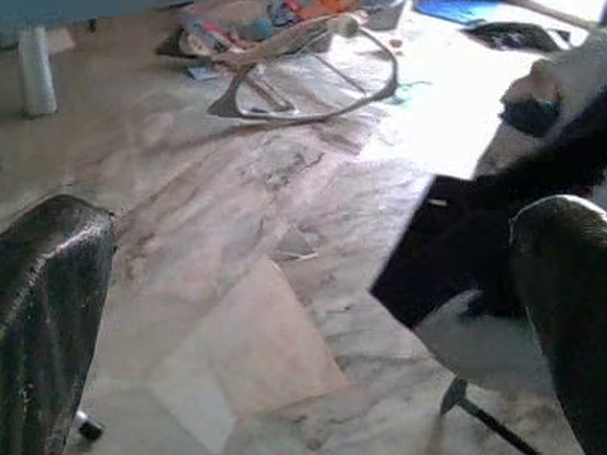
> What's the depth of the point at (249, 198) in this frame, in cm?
137.4
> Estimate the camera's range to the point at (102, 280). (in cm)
9.7
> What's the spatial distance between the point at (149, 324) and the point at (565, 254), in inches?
40.4
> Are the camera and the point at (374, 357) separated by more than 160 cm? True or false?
false
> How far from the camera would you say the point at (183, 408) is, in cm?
95.1
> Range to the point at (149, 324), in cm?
105.7
